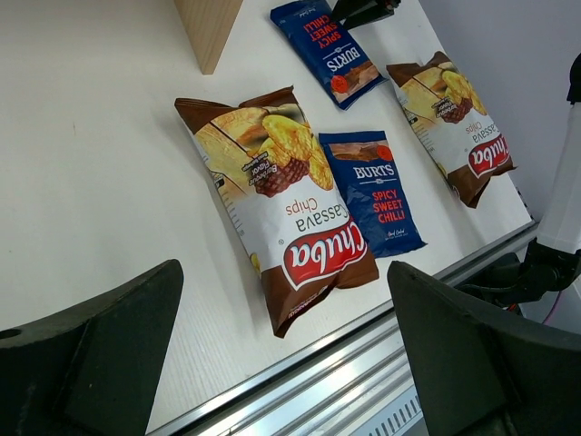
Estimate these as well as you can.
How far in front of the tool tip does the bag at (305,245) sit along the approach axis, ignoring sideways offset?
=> 143 millimetres.
